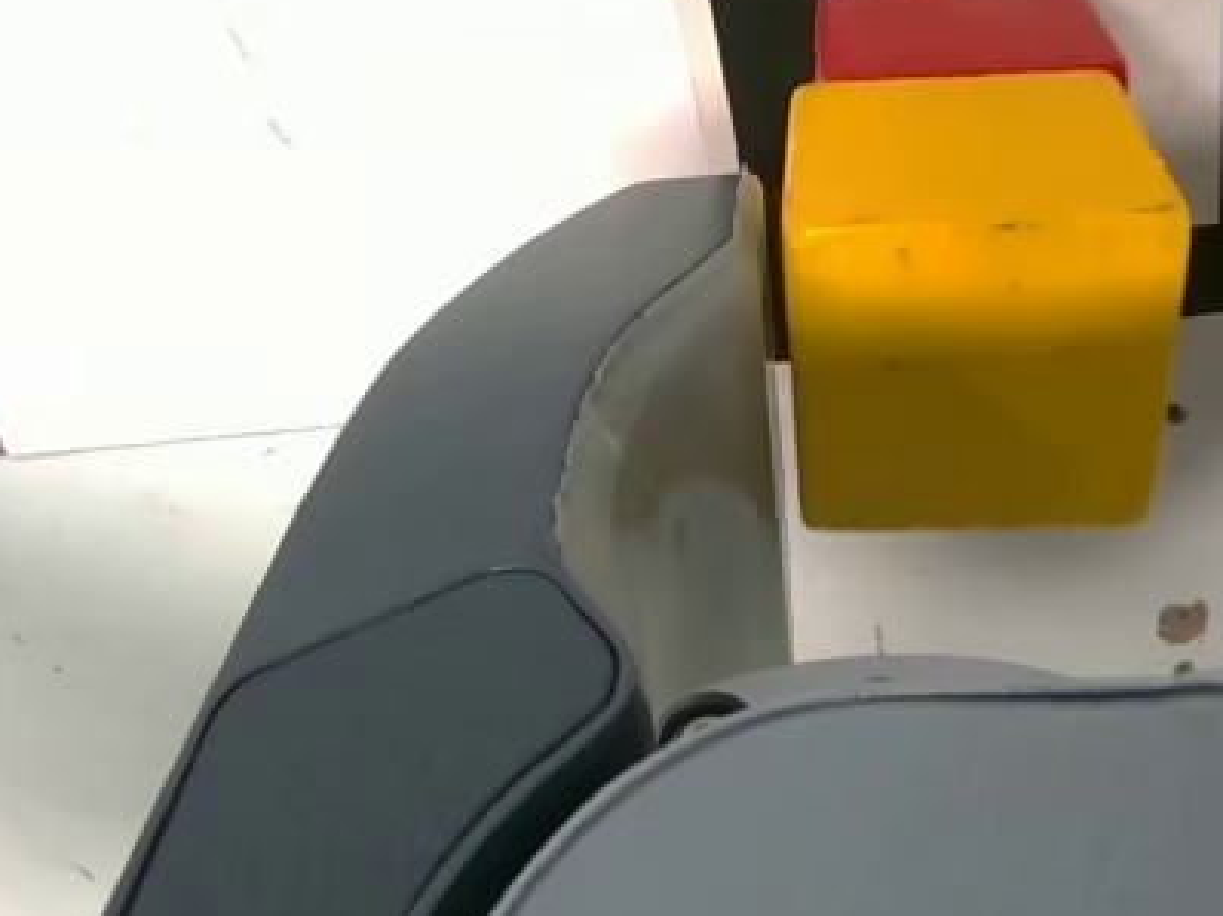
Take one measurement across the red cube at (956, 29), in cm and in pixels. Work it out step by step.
Physical span ≈ 4.0 cm
Opposite edges: (816, 27), (1110, 33)
Span in pixels = √((1110 - 816)² + (33 - 27)²) = 294 px
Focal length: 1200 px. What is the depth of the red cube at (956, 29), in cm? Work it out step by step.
Depth = focal length · physical span / span in pixels = 1200 · 4.0 / 294 = 16.3 cm
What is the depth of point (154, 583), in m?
0.26
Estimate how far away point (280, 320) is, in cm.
22.4
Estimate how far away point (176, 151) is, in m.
0.21
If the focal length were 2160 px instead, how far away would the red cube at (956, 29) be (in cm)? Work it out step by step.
Depth = focal length · physical span / span in pixels = 2160 · 4.0 / 294 = 29.4 cm
